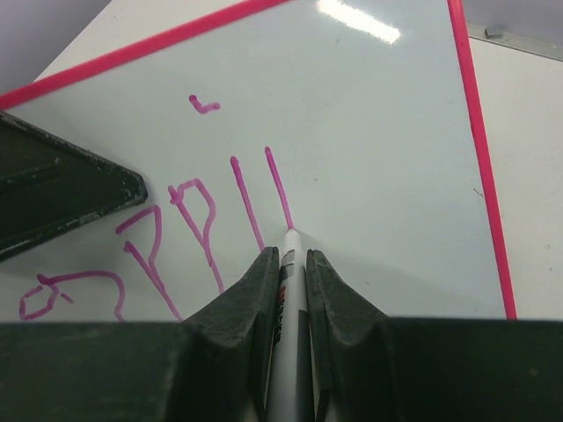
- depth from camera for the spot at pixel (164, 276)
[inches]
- ~7.7 in
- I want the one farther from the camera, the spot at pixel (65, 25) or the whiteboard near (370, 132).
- the spot at pixel (65, 25)
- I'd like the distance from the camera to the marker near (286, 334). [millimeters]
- ~95 mm
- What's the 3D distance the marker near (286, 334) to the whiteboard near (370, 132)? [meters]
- ~0.109 m
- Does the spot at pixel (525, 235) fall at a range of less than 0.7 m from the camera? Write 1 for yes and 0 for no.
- 1
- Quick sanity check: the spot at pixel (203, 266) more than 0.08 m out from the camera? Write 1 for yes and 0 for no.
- 1
